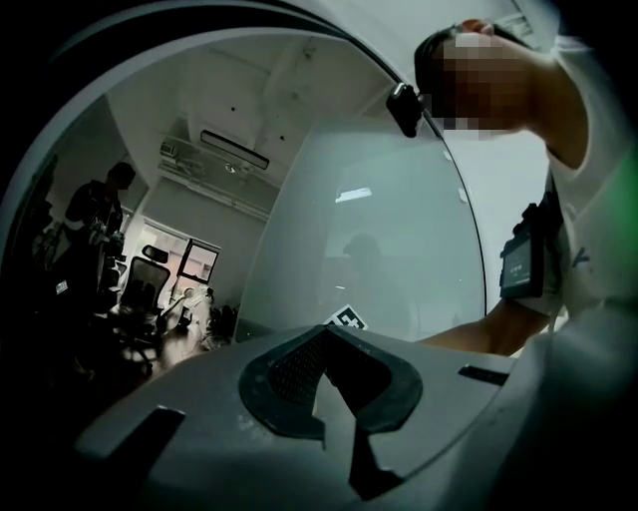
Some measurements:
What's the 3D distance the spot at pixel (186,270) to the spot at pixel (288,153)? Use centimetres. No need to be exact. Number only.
332
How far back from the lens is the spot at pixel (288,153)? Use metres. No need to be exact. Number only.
2.54
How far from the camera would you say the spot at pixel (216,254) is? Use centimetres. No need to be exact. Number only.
305
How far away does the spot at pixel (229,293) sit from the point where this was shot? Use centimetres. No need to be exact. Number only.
305
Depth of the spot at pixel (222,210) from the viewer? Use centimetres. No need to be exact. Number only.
314
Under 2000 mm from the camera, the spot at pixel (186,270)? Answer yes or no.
no
